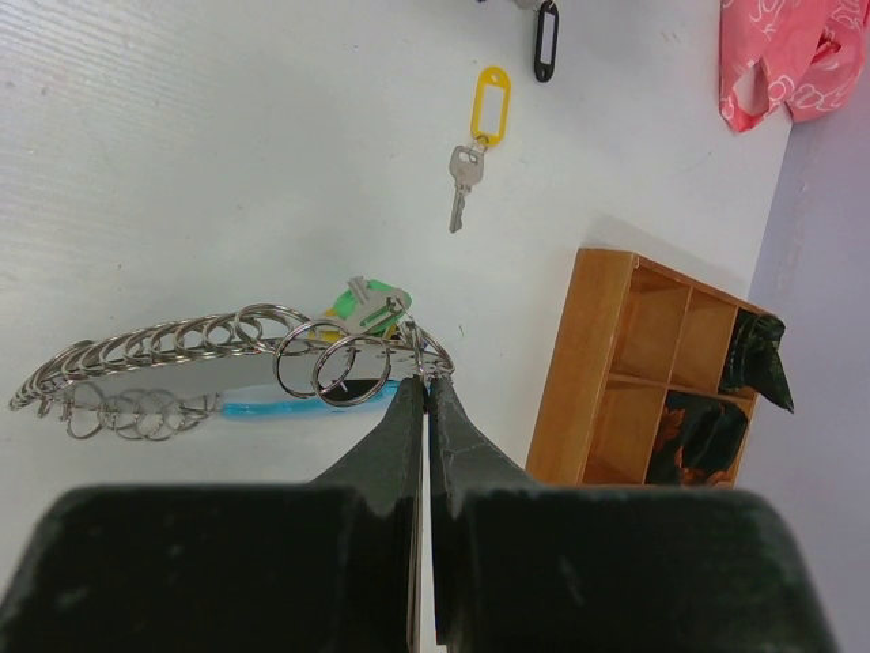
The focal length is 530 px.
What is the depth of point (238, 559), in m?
0.031
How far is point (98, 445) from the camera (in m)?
0.240
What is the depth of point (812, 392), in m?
0.535
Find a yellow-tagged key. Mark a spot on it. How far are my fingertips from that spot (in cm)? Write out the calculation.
Where the fingertips would meet: pixel (428, 388), depth ~ 14.9 cm
Yellow-tagged key: pixel (494, 85), depth ~ 33.0 cm
Forward = object depth - fingertip depth = 33.0 - 14.9 = 18.1 cm
Right of the fingertips ~ 3.9 cm
Down from the fingertips ~ -16.8 cm
Distance = sqrt(forward**2 + right**2 + down**2) = sqrt(18.1**2 + 3.9**2 + (-16.8)**2) = 25.0 cm
